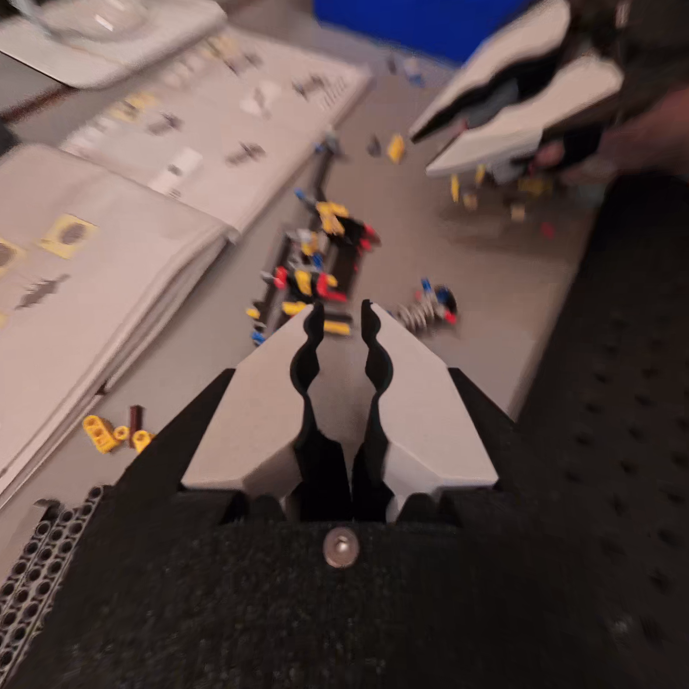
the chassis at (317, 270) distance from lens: 19.6 cm
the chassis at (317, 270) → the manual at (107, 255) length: 14.8 cm
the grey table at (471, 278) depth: 22.9 cm
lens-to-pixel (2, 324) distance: 19.2 cm
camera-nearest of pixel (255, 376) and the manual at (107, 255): pixel (255, 376)
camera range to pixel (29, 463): 16.3 cm
